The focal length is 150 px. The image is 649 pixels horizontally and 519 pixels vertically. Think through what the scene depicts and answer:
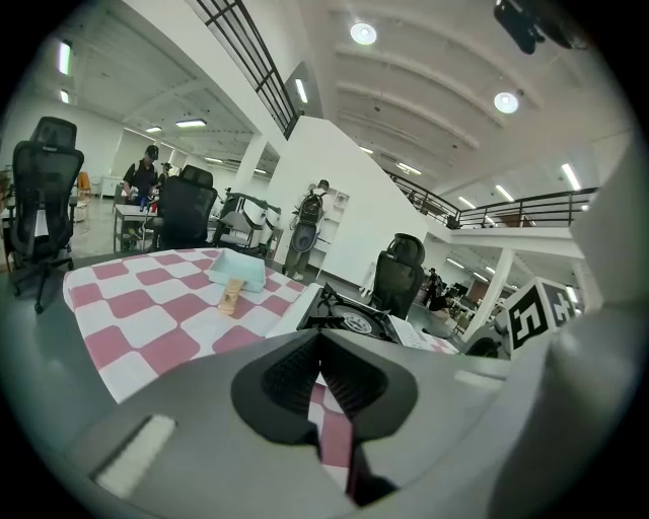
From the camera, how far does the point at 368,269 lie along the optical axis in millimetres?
3355

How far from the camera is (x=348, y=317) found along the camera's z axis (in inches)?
12.46

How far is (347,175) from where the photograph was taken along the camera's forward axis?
3.135 meters

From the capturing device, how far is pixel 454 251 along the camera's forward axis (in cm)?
471.9

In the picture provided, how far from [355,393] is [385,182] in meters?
3.793

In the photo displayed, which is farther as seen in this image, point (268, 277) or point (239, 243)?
point (239, 243)

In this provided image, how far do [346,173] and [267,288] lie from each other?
3.393m

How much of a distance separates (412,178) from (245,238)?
8171 millimetres

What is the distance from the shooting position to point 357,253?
3330 millimetres

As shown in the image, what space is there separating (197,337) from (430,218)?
5795 millimetres

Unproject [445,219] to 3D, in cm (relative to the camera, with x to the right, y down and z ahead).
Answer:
(466.2, -136.4, 458.7)

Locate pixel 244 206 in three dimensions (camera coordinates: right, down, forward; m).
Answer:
(-1.194, -0.811, 2.258)

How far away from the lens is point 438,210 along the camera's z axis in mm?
4420

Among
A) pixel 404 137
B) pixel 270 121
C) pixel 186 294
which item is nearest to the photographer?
pixel 186 294

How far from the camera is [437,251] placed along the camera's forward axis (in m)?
4.859

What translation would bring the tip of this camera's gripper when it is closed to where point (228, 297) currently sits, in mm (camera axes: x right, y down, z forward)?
(-163, 18, 126)

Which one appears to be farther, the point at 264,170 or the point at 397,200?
the point at 264,170

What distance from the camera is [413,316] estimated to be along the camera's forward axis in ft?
10.253

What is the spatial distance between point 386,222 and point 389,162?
540.0cm

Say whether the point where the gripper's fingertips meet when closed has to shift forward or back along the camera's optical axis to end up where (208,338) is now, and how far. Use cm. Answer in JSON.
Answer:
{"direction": "forward", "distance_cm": 9.7}

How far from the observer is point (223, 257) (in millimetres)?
495

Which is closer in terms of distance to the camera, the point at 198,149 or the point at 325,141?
the point at 325,141

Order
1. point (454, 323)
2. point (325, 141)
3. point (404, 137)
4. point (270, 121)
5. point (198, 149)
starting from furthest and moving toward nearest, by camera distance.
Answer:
point (404, 137) > point (198, 149) > point (454, 323) > point (325, 141) > point (270, 121)

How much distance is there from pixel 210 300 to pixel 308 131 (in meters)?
4.232

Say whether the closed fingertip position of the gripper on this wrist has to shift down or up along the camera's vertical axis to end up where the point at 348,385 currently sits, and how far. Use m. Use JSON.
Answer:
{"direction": "down", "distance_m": 0.018}

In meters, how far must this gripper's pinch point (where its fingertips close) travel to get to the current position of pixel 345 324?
0.188

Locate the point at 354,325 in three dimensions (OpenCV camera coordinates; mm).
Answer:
(75, 147, 302)
